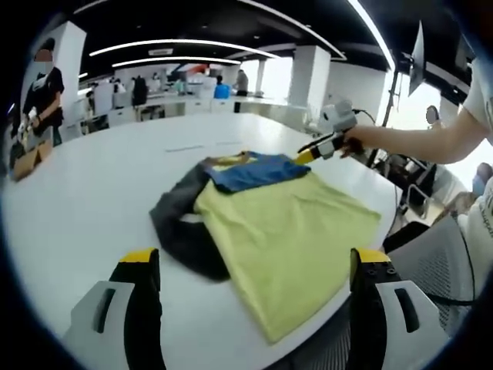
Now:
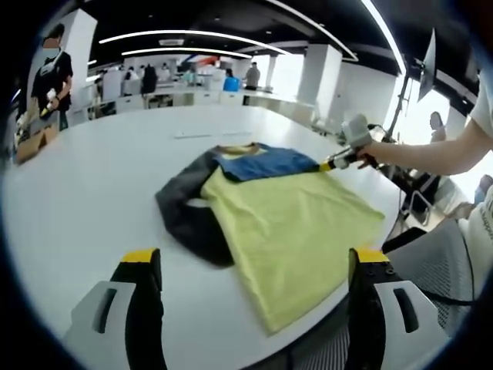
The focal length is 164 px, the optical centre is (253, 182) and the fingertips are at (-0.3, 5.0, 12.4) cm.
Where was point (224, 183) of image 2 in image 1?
[216, 196]
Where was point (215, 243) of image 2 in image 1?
[210, 259]
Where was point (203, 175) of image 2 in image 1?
[195, 189]
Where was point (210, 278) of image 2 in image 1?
[208, 292]
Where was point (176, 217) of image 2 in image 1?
[171, 234]
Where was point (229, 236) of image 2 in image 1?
[224, 250]
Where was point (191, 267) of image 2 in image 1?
[188, 283]
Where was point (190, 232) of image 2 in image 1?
[185, 248]
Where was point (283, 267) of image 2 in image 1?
[279, 278]
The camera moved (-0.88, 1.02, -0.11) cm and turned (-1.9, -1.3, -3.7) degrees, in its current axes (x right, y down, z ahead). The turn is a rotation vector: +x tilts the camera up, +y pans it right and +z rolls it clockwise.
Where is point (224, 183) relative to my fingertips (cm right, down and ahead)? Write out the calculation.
In image 1: (216, 196)
Lens distortion: small
Corrected for the turn = (216, 196) rotated by (1.9, 1.3, 3.7) degrees = (219, 188)
Parallax in x = 219 − 224 = -5 px, too small to triangulate
Depth by eye ≈ 31.0 cm
Right of the camera = (x − centre x) × depth ÷ focal length = (224 − 253) × 31.0 ÷ 164 = -5.5 cm
Down from the camera = (y − centre y) × depth ÷ focal length = (183 − 182) × 31.0 ÷ 164 = 0.2 cm
From the fingertips = (right, down, depth) − fingertips = (-5.5, 0.2, 31.0) − (-0.3, 5.0, 12.4) = (-5.2, -4.8, 18.6) cm
Between the fingers? no
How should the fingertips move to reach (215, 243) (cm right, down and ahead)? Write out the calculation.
In image 1: (210, 259)
Lens distortion: small
Corrected for the turn = (210, 259) rotated by (1.9, 1.3, 3.7) degrees = (210, 249)
Parallax in y = 249 − 243 = 6 px, too small to triangulate
Depth by eye ≈ 21.0 cm
Right of the camera ≈ -5.3 cm
Down from the camera ≈ 8.5 cm
From the fingertips = (right, down, depth) − fingertips = (-5.3, 8.5, 21.0) − (-0.3, 5.0, 12.4) = (-5.0, 3.5, 8.6) cm
Between the fingers? no
